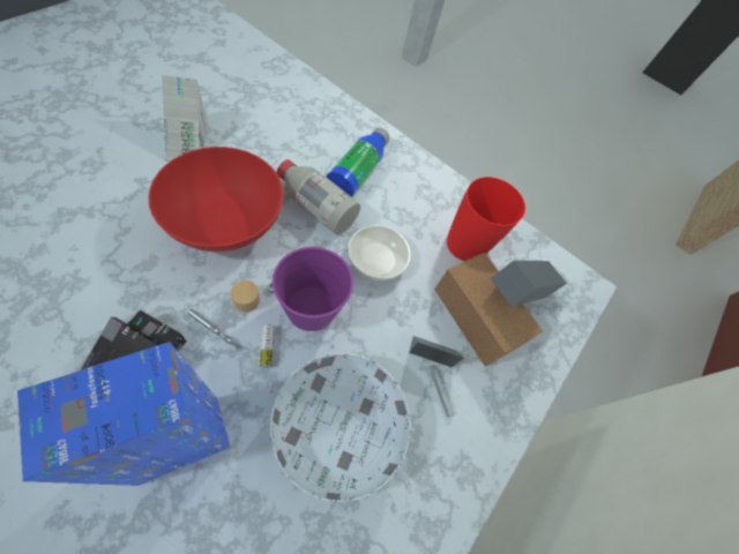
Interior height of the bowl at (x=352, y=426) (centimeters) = 4.2
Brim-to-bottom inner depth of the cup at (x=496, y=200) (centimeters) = 9.8
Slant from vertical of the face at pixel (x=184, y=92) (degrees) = 45
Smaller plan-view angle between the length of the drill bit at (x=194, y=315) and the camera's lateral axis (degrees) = 34
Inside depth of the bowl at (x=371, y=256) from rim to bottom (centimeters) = 2.1
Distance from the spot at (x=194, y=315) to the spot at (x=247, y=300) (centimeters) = 6.7
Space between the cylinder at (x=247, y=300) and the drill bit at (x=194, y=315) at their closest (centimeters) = 3.3
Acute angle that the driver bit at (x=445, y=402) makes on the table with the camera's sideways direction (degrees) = 73
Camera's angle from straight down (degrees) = 30
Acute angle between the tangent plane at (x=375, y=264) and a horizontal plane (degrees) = 0
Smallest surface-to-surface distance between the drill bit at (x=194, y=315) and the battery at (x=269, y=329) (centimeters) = 2.3
